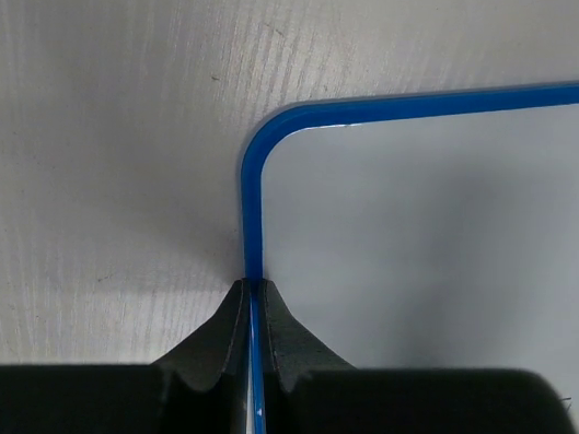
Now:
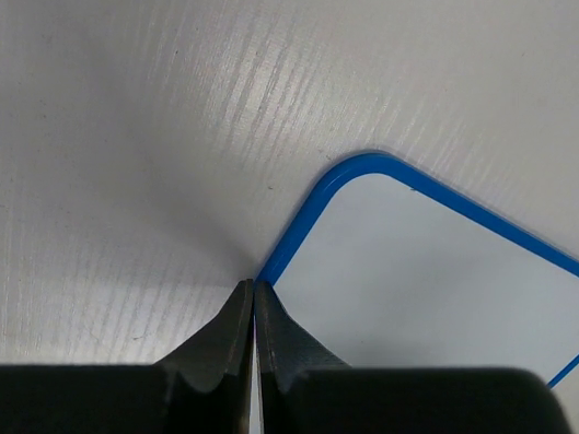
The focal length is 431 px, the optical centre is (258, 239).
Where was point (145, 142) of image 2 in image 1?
[58, 34]
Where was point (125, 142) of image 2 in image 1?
[35, 37]
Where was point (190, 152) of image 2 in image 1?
[115, 43]
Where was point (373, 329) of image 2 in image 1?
[382, 256]
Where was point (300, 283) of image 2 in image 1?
[280, 202]
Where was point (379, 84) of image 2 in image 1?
out of view
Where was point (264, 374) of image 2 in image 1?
on the gripper
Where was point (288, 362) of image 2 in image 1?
on the gripper
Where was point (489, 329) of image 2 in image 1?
[529, 250]
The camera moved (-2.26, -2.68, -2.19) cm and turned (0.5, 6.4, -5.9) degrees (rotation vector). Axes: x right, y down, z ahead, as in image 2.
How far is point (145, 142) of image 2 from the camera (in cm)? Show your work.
Match in image 1: (58, 34)
Lens distortion: small
Without the rotation = (58, 34) rotated by (-0.5, -6.4, 5.9) degrees = (21, 4)
Disparity in y = 4 - 142 = -138 px
Pixels from centre = 4 - 239 = -235 px
Depth = (focal length * move down - pixels from centre * move ahead) / disparity = (431 * (-2.68) - (-235) * (-2.19)) / (-138) = (-1155.08 - 514.65) / (-138) = -1669.73 / (-138) = 12.1 cm
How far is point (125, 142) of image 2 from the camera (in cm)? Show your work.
Match in image 1: (35, 37)
Lens distortion: small
Without the rotation = (35, 37) rotated by (-0.5, -6.4, 5.9) degrees = (-5, 3)
Disparity in y = 3 - 142 = -139 px
Pixels from centre = 3 - 239 = -236 px
Depth = (focal length * move down - pixels from centre * move ahead) / disparity = (431 * (-2.68) - (-236) * (-2.19)) / (-139) = (-1155.08 - 516.84) / (-139) = -1671.92 / (-139) = 12.0 cm
